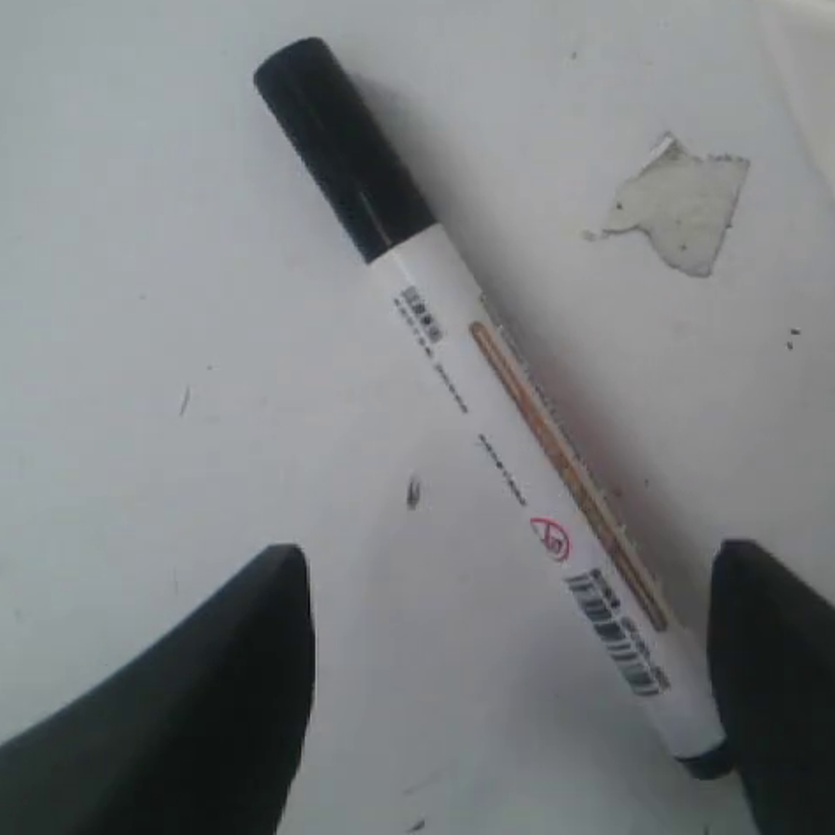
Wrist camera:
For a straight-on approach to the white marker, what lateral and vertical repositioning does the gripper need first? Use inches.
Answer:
0.1 left, 0.7 up
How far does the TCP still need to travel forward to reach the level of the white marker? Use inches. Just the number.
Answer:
0.9
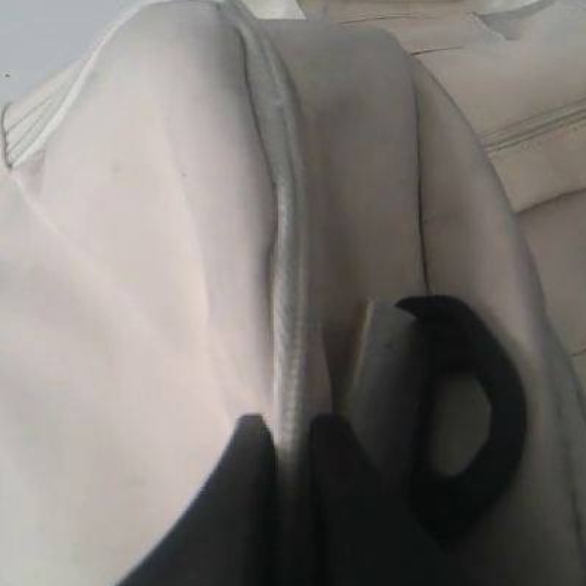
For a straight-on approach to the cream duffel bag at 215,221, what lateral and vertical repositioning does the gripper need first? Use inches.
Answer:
0.5 left, 1.3 up
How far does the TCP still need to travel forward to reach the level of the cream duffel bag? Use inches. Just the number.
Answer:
1.2
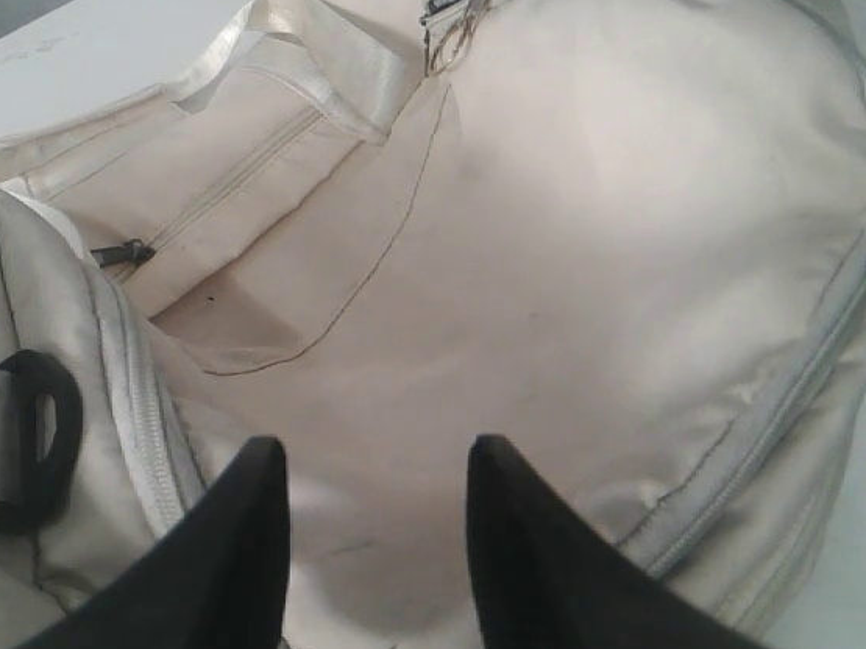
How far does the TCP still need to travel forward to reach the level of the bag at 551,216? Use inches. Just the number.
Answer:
9.1
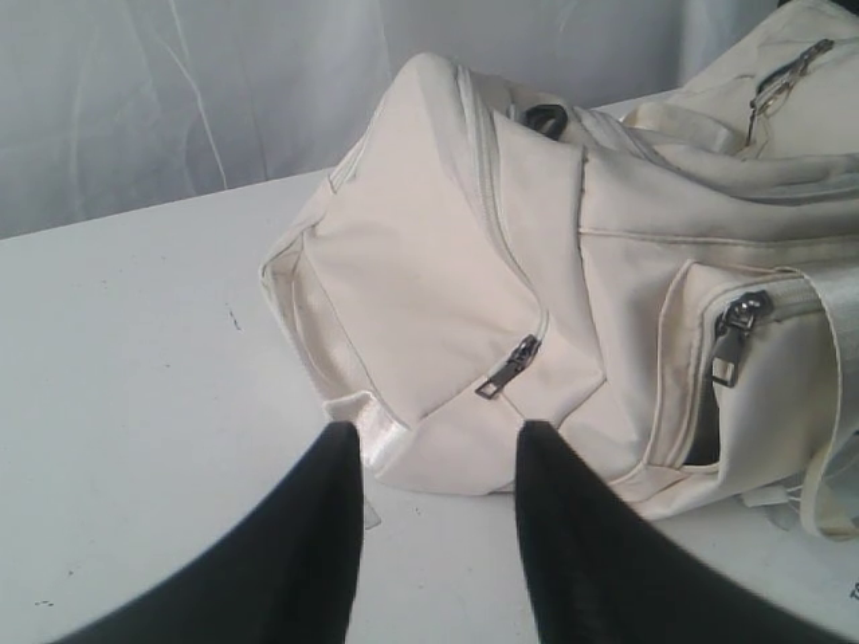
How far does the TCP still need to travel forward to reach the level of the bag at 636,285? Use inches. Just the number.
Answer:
5.3
